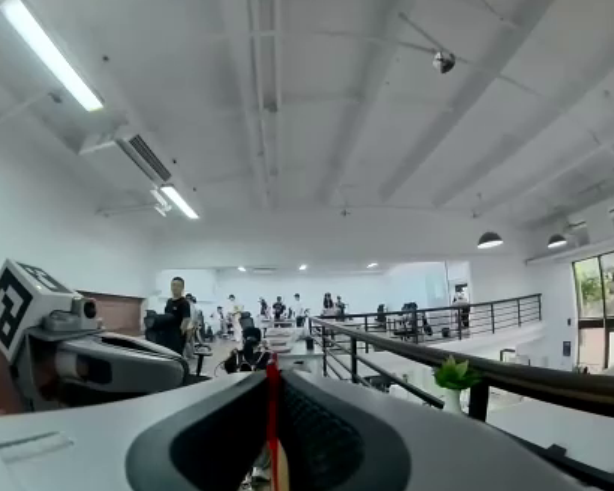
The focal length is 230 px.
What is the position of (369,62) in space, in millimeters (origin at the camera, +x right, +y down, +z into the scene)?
(855, -2349, 2487)

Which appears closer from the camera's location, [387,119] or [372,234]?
[387,119]

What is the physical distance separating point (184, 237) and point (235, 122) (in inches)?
140.61

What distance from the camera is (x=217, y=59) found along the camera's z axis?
2.077 m

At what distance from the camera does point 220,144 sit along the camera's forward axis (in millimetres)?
3482

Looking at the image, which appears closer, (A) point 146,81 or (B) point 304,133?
(A) point 146,81

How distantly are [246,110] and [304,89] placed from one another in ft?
2.790

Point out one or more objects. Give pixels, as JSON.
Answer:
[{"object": "stick", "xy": [271, 425]}]

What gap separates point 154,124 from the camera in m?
2.697

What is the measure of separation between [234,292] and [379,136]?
4.870 meters

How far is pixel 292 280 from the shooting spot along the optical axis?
5824 millimetres

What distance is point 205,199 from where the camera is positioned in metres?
5.035

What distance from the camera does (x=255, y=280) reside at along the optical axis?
571.4 centimetres

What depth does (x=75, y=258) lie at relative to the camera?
2.843 meters

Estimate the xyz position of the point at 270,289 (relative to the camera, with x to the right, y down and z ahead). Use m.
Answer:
(-0.944, 1.148, 5.723)

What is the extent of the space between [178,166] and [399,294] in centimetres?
618.1

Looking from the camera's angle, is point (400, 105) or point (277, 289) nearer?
point (400, 105)

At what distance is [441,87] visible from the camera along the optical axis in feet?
9.398
